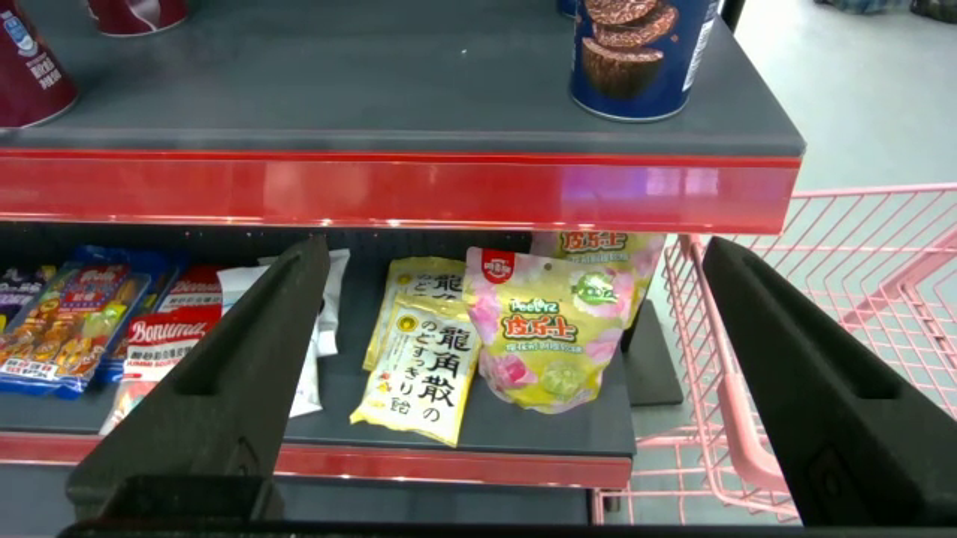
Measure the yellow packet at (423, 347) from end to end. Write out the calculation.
Physical size ≈ 18.2 cm
Edge pixels: (403, 430), (435, 299)
Apparent size = √((435 - 403)² + (430 - 299)²) = 135 px
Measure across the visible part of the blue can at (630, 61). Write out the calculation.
Physical size ≈ 6.3 cm
Edge pixels: (573, 61), (699, 61)
Apparent size = 699 - 573 = 126 px
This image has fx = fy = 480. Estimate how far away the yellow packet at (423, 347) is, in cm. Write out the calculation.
Depth = focal length × physical size / apparent size = 480 × 18.2 / 135 = 64.7 cm
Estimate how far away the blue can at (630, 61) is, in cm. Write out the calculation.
Depth = focal length × physical size / apparent size = 480 × 6.3 / 126 = 24.0 cm
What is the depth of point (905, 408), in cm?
7.6
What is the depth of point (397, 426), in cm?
56.2
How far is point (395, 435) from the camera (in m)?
0.564
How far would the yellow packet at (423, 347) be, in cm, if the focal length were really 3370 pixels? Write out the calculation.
Depth = focal length × physical size / apparent size = 3370 × 18.2 / 135 = 454.3 cm
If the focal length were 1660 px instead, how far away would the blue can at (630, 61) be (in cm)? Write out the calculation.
Depth = focal length × physical size / apparent size = 1660 × 6.3 / 126 = 83.0 cm
